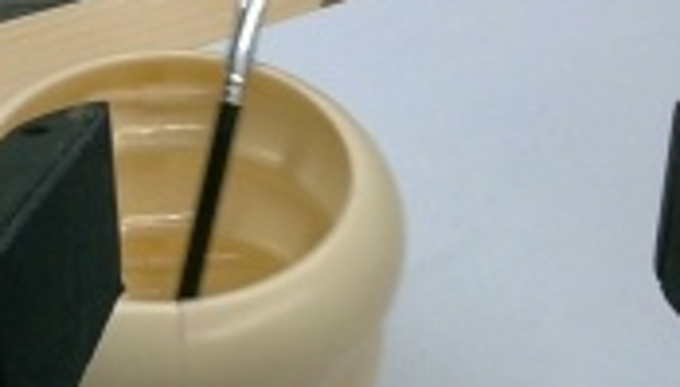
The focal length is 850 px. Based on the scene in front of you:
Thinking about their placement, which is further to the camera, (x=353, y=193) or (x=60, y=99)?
(x=60, y=99)

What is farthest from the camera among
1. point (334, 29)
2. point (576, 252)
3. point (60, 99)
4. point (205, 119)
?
point (334, 29)

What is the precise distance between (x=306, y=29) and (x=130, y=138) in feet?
0.660

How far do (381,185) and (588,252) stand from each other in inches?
6.15

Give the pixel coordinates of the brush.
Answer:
(220, 146)

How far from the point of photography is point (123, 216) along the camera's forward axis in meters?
0.234

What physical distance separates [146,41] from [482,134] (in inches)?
7.05

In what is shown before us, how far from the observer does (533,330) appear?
288 mm

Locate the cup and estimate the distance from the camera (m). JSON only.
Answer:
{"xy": [259, 314], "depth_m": 0.157}

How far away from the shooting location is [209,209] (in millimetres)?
189

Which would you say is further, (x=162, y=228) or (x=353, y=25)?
(x=353, y=25)

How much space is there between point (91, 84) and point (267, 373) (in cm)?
8.8

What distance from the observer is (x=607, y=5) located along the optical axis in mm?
458

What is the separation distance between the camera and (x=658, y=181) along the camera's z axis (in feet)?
1.155

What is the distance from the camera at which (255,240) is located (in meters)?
0.229

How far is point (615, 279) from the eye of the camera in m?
0.309

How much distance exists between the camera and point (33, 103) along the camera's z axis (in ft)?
0.632

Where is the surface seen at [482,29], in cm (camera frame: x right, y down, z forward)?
(7.2, -8.4, 42.7)

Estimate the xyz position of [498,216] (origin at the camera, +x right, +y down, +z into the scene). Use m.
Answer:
(0.060, 0.008, 0.326)
